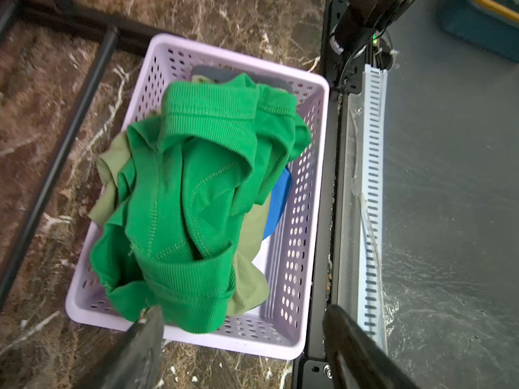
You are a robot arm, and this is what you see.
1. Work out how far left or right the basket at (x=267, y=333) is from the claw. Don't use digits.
three centimetres right
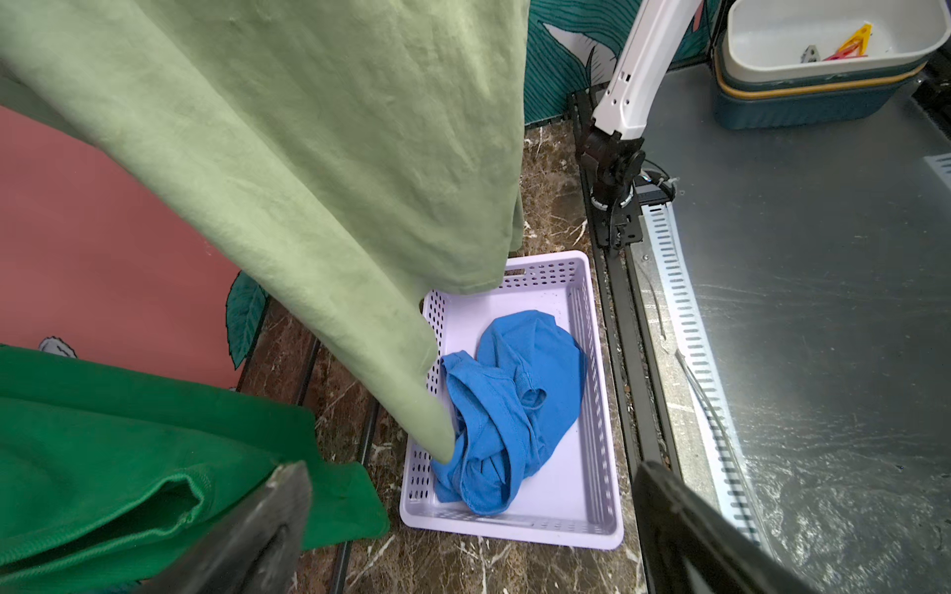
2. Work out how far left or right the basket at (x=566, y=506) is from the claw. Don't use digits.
thirteen centimetres right
